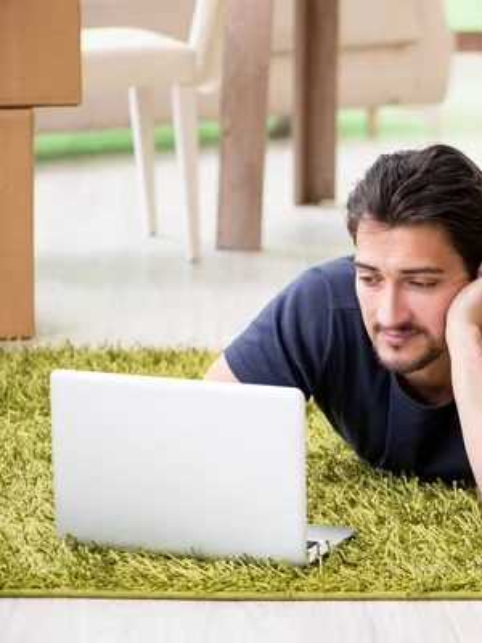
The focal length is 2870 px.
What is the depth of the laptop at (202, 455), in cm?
286.0
